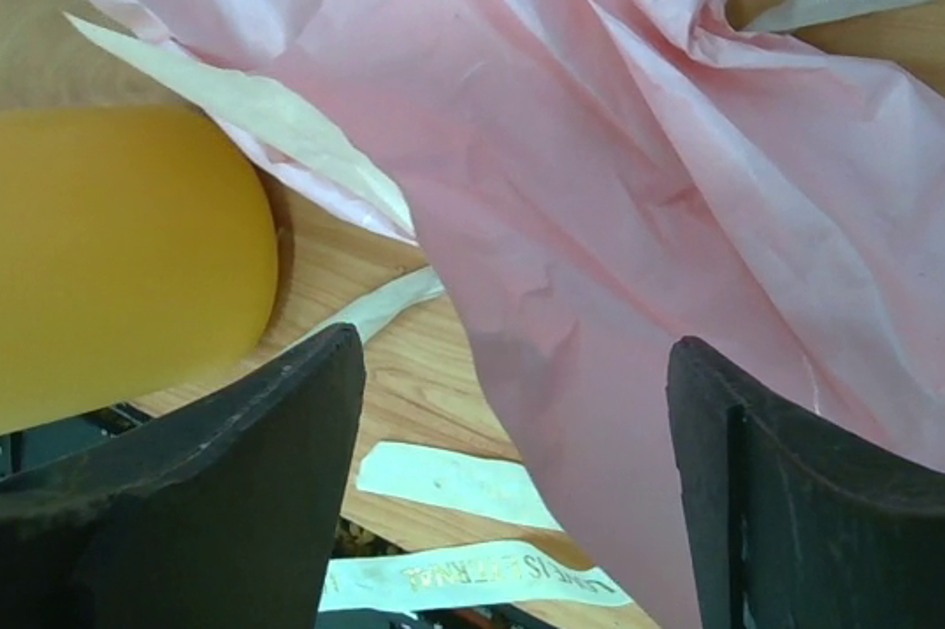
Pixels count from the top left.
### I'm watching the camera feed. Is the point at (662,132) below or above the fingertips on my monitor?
above

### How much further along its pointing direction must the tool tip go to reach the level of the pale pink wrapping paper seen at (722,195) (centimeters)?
4.0cm

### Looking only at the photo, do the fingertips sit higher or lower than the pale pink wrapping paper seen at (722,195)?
lower

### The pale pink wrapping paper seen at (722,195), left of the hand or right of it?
right

